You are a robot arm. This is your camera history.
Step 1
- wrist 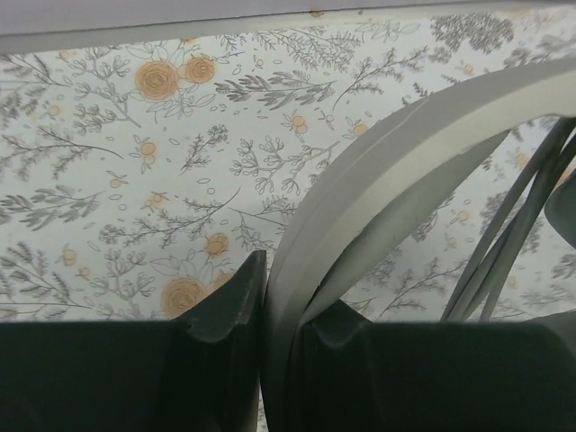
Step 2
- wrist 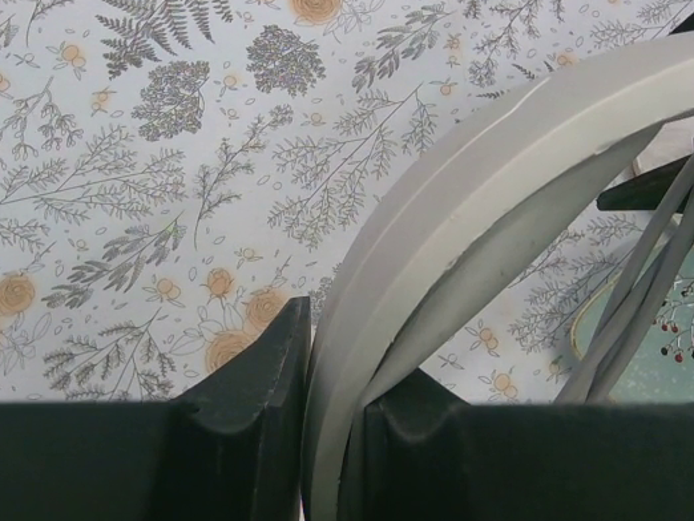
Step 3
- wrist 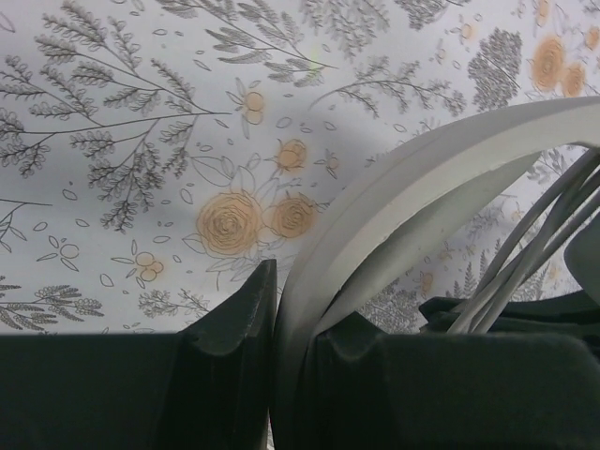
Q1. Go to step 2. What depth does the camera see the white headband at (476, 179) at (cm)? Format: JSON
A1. {"value_cm": 8.1}

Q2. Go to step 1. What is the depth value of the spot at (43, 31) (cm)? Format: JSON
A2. {"value_cm": 33.3}

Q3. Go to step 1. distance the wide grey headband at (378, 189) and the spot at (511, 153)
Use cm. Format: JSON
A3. {"value_cm": 32.8}

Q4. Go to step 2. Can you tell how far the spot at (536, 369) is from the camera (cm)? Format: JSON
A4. {"value_cm": 39.7}

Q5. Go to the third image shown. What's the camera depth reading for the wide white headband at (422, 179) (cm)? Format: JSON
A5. {"value_cm": 7.5}

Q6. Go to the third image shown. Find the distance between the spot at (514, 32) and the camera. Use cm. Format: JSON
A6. {"value_cm": 27.3}

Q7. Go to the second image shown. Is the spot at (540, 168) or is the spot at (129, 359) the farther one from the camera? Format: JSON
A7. {"value": "spot at (129, 359)"}

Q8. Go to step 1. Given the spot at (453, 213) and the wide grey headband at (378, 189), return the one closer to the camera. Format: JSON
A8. {"value": "wide grey headband at (378, 189)"}

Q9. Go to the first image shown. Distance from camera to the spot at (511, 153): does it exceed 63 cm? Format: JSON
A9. {"value": false}

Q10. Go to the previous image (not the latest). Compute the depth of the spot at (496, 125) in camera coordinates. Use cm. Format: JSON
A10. {"value_cm": 8.8}

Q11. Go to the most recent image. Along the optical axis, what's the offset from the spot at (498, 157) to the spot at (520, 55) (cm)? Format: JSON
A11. {"value_cm": 20.7}

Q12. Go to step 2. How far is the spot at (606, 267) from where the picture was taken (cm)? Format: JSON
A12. {"value_cm": 41.5}

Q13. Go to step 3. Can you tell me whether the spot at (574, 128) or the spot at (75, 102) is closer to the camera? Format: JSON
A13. {"value": "spot at (574, 128)"}

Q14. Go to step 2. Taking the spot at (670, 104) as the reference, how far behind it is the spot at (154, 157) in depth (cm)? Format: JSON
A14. {"value_cm": 30.8}

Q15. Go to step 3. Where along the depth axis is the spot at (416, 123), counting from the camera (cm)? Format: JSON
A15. {"value_cm": 25.8}

